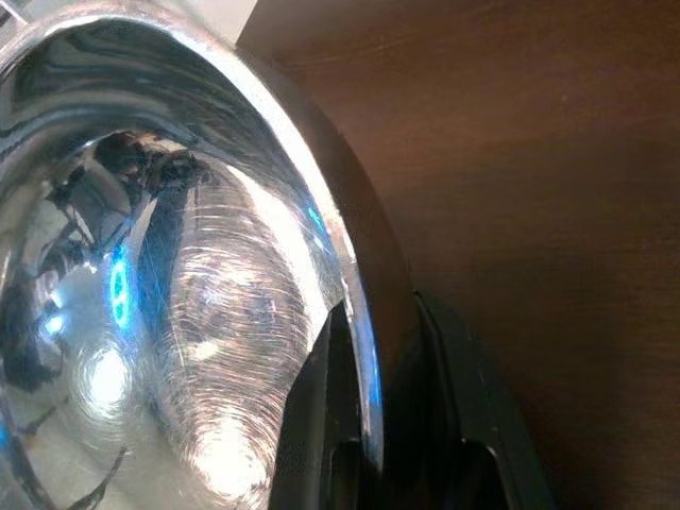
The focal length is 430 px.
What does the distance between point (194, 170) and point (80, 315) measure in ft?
0.251

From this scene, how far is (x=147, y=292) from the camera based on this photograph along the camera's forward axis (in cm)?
15.6

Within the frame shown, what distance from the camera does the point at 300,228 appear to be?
0.391ft

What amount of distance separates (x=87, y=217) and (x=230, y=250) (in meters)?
0.059

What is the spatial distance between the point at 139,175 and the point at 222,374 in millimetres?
72

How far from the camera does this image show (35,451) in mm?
161

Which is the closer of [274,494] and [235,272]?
[274,494]

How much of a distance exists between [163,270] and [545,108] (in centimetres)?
15.6

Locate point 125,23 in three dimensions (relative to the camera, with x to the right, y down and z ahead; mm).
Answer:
(-41, -44, 83)

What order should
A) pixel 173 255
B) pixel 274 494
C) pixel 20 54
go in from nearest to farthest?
pixel 274 494, pixel 20 54, pixel 173 255

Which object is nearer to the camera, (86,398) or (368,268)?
(368,268)

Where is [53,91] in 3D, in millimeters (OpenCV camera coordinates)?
(-79, -43, 118)

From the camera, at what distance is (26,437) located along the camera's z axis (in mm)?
161

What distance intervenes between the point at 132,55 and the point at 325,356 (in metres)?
0.080

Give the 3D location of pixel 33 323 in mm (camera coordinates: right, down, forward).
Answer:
(-115, 28, 161)

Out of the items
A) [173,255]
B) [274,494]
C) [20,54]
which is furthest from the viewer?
[173,255]

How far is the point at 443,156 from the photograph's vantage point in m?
0.190

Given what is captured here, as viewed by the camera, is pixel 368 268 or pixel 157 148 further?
pixel 157 148

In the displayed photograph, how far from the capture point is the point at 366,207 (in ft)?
0.246

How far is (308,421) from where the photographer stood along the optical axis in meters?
0.067

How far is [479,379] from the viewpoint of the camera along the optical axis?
7.1cm

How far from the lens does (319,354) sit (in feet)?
0.254

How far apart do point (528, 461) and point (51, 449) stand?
0.172 m
